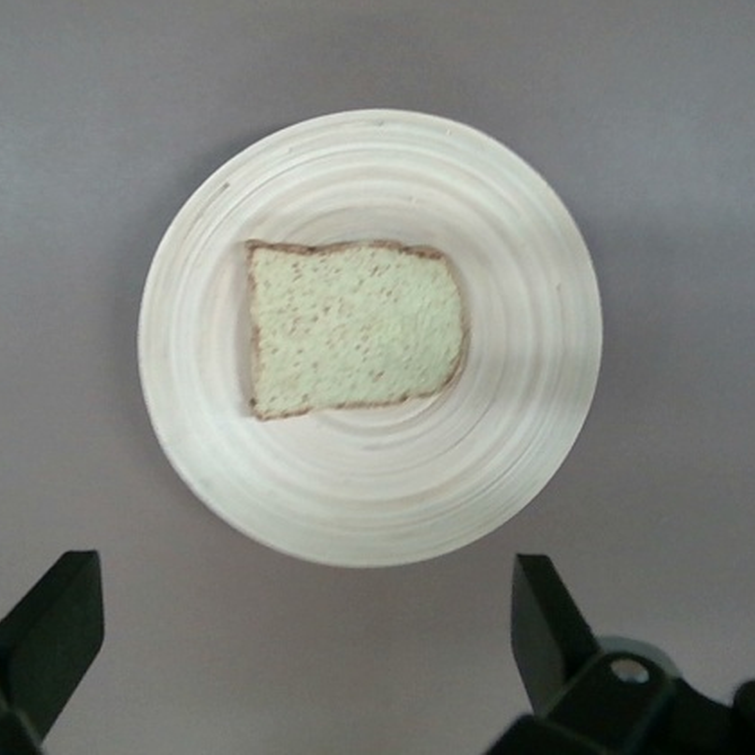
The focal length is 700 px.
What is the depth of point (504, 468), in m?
0.486
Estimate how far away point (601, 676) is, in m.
0.104
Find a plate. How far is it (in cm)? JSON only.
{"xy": [383, 486], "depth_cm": 48.9}
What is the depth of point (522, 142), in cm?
48.3
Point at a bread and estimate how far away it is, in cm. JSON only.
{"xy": [358, 322], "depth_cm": 45.9}
